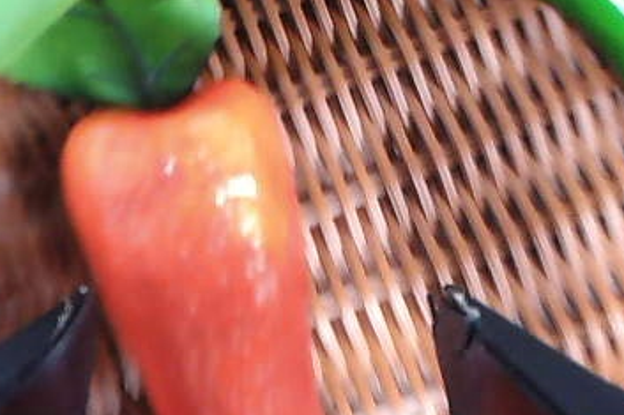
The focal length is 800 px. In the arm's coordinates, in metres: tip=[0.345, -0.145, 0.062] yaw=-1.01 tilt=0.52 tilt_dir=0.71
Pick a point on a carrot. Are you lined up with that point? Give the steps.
Carrot: pixel (204, 313)
Spot straight below the gripper: (286, 305)
Error right in the picture ≈ -0.012 m
Error up in the picture ≈ 0.000 m
Picture right, in the arm's axes = (cos(yaw), sin(yaw)) = (cos(-1.01), sin(-1.01)) = (0.532, -0.847)
Picture up, in the arm's axes = (-sin(yaw), cos(yaw)) = (0.847, 0.532)
Move = error right * picture right + error up * picture up = -0.012 * (0.532, -0.847) + 0.000 * (0.847, 0.532) = (-0.006, 0.010) m
Target = tip + move = (0.345, -0.145) + (-0.006, 0.010) = (0.339, -0.135) m
Length of the move = sqrt((-0.006)^2 + 0.010^2) = 0.012 m
Lined up (within 0.02 m)? 0.012 < 0.02, so yes
